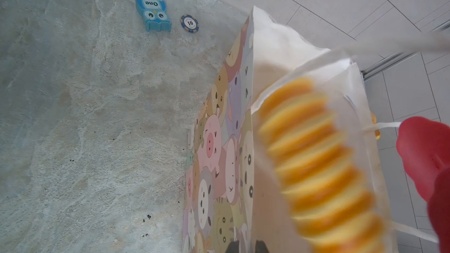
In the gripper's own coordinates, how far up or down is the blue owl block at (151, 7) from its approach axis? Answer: 15.6 centimetres up.
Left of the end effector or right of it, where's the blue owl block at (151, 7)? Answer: Left.
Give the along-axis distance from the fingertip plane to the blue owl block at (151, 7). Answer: 36.6 centimetres.
